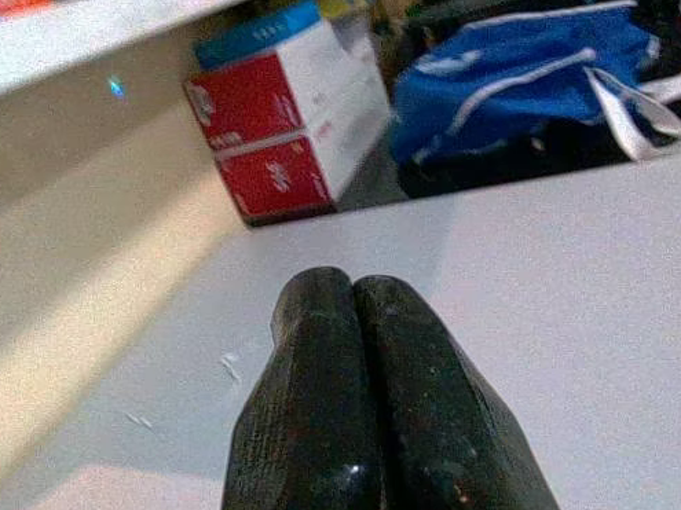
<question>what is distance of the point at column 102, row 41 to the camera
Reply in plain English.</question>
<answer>It's roughly 39.5cm from the lens.</answer>
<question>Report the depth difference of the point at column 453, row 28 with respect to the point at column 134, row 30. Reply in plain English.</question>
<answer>The point at column 453, row 28 is 48.8cm farther back.</answer>
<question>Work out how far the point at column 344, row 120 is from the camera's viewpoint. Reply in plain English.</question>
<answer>It's about 78.3cm away.</answer>
